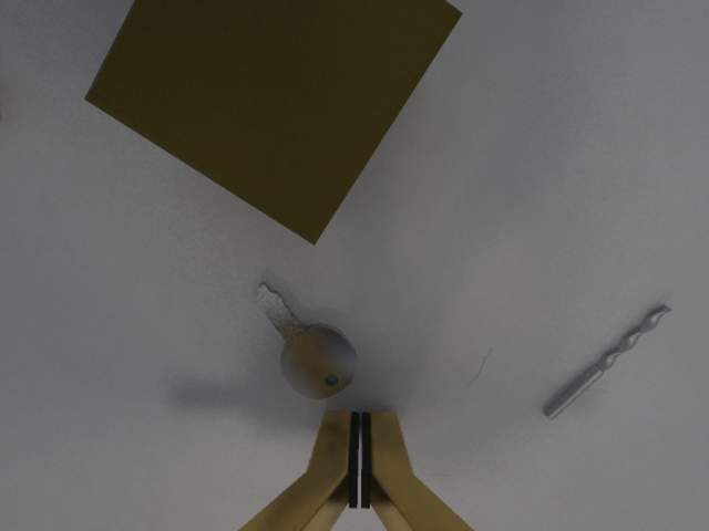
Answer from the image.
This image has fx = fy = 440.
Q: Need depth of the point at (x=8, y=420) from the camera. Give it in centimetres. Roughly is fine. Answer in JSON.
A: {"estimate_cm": 14}
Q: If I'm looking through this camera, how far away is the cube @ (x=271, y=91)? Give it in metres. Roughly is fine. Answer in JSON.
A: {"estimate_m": 0.08}
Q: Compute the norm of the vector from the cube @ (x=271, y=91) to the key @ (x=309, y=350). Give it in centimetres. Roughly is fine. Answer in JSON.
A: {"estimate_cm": 8}
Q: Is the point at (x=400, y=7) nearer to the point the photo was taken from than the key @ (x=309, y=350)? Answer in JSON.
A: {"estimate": true}
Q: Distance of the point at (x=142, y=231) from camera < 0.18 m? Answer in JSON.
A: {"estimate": true}
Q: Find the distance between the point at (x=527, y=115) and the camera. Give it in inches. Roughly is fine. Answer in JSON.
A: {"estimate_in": 5}
